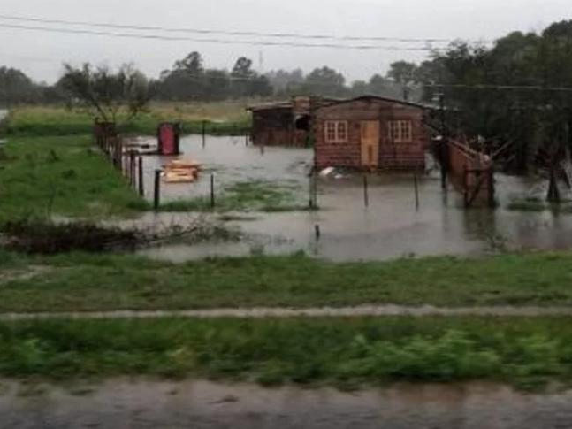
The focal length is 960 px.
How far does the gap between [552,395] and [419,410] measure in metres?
0.93

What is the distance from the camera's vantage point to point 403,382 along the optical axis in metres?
6.56

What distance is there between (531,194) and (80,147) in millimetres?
38936

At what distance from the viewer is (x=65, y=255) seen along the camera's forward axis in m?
19.8

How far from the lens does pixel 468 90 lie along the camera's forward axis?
1862 inches

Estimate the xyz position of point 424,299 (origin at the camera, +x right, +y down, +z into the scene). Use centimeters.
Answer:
(176, 108, 1218)

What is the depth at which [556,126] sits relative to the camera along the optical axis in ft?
118

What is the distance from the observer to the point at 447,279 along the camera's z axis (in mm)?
14485

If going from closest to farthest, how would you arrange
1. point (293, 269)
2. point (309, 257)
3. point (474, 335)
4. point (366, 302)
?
point (474, 335) → point (366, 302) → point (293, 269) → point (309, 257)

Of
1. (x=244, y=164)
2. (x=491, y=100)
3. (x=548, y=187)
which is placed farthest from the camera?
(x=244, y=164)

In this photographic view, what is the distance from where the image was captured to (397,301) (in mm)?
12112

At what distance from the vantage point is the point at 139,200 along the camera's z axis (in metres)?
32.2

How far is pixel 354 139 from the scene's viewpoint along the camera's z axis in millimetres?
47344

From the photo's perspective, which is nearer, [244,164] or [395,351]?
[395,351]

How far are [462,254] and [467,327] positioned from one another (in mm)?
12738

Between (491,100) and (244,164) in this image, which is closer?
(491,100)

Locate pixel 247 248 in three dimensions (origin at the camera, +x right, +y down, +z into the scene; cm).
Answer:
(-89, 80, 2242)

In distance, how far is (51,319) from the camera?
9.60 metres

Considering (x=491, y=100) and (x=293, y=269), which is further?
(x=491, y=100)

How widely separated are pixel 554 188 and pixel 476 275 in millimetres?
19458

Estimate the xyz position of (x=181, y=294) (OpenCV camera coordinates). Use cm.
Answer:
(-140, 108, 1287)

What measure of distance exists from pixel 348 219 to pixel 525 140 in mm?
16284

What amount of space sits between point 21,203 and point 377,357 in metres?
26.4
